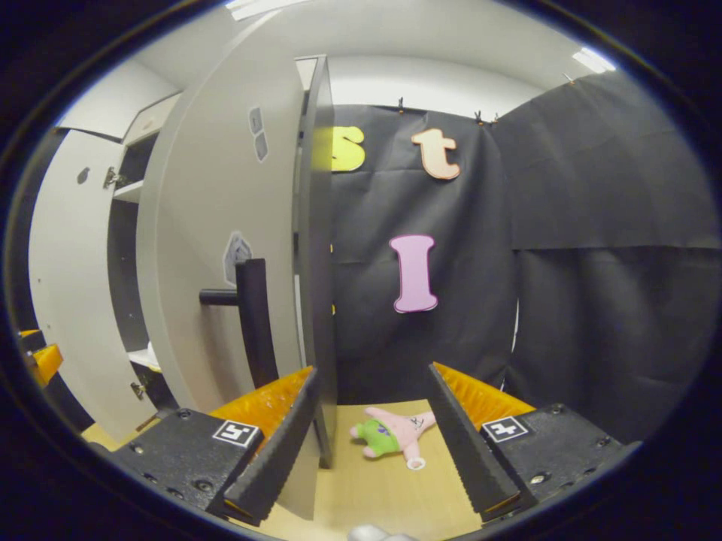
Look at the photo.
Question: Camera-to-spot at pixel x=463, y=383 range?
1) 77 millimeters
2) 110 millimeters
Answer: 2

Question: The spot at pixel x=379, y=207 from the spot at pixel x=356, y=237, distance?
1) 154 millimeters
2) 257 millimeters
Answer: 1

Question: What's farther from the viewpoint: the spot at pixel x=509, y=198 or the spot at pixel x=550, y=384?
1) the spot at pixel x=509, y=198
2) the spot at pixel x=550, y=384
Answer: 1

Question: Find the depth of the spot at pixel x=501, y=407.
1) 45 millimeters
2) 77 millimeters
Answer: 2

